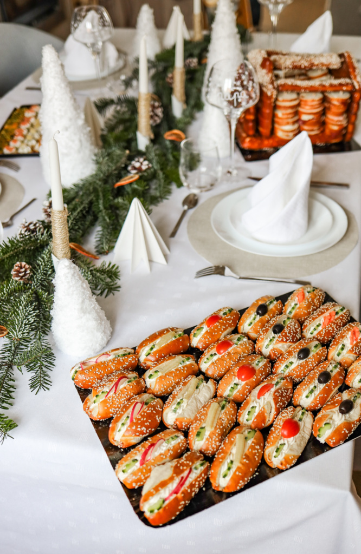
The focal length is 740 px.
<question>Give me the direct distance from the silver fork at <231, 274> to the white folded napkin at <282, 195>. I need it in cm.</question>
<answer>19 centimetres</answer>
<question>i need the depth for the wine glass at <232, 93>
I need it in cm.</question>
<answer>160 centimetres</answer>
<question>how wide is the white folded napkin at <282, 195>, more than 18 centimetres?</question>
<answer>no</answer>
